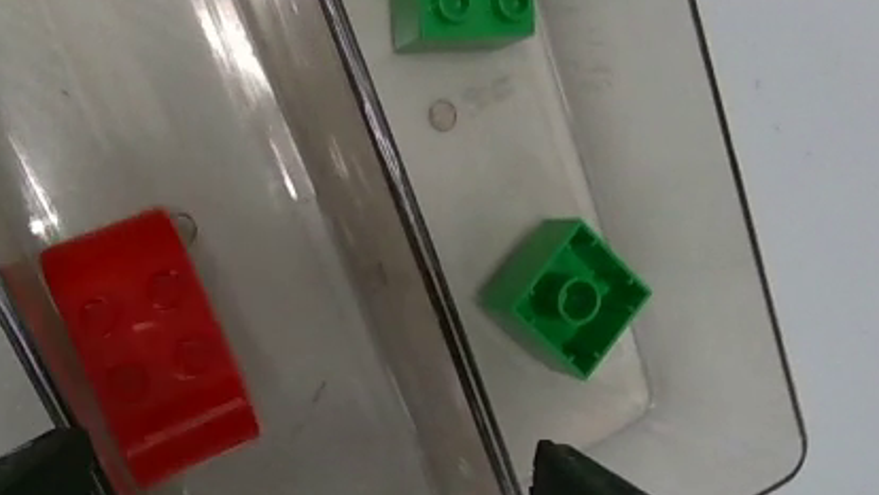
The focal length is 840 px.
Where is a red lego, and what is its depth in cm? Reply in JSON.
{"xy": [124, 285], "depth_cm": 18.0}
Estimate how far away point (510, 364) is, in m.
0.249
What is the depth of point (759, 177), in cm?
26.3
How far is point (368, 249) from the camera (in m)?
0.228
